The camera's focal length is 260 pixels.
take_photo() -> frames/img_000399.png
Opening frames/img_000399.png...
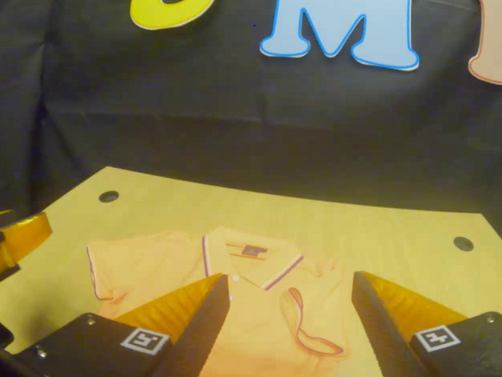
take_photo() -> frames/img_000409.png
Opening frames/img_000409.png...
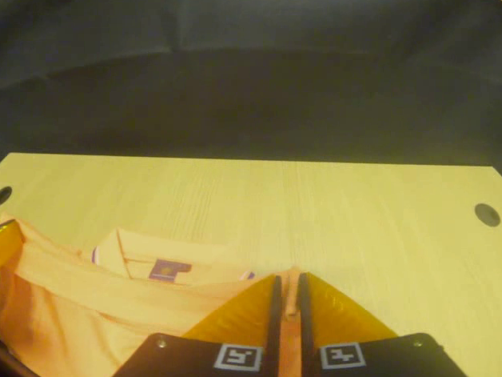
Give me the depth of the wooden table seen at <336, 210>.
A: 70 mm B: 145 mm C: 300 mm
C

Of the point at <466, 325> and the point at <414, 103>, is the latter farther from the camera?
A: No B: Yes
B

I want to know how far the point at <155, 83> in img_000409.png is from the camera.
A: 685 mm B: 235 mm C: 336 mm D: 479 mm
C

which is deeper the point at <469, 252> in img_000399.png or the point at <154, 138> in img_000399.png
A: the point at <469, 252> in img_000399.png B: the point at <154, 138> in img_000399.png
B

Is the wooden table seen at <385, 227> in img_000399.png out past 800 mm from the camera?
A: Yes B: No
B

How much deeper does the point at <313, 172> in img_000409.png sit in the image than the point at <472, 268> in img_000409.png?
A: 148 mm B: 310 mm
A

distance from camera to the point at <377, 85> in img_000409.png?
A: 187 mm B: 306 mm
B

